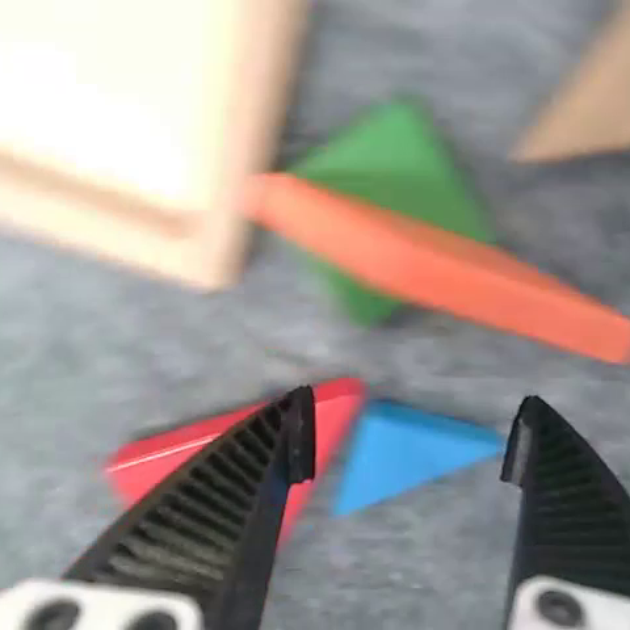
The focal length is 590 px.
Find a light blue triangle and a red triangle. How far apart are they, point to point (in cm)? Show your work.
Light blue triangle: at (406, 446), depth ≈ 14.4 cm
Red triangle: at (141, 465), depth ≈ 14.6 cm
Difference in the image plane ≈ 6.5 cm
Depth difference = 14.6 − 14.4 = 0.2 cm
Straight-line distance = √(difference in the image plane² + depth difference²) = √(6.5² + 0.2²) = 6.5 cm
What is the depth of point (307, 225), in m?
0.112
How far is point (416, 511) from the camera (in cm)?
16.1
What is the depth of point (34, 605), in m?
0.069
